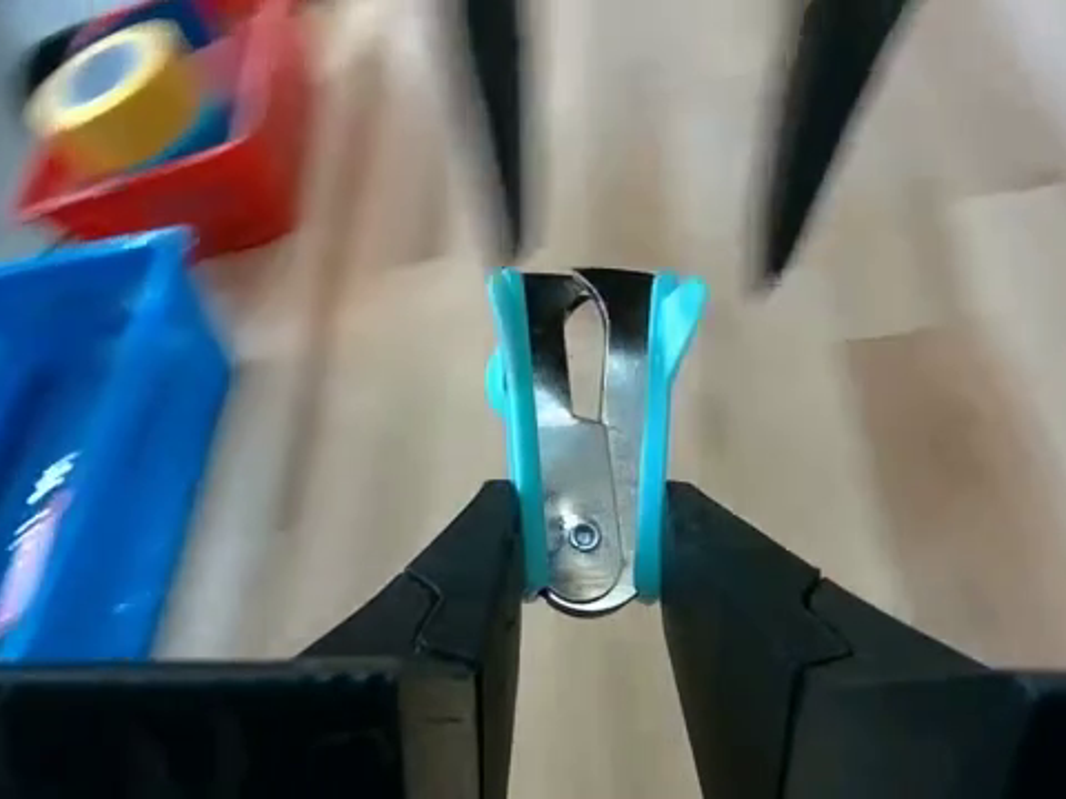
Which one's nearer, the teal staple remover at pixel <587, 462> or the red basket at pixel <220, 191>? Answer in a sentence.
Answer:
Checking the teal staple remover at pixel <587, 462> against the red basket at pixel <220, 191>, the one with less depth is the teal staple remover.
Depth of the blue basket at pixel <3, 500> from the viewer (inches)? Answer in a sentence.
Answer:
The depth of the blue basket at pixel <3, 500> is 11.0 in.
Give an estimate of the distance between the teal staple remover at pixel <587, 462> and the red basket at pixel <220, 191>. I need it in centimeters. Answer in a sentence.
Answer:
The teal staple remover at pixel <587, 462> and the red basket at pixel <220, 191> are 25.3 cm apart.
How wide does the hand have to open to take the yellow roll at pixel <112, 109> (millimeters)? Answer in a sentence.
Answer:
Measured across, the yellow roll at pixel <112, 109> comes to 63 mm.
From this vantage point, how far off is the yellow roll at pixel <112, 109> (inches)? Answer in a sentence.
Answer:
The camera sees the yellow roll at pixel <112, 109> at a depth of 10.8 in.
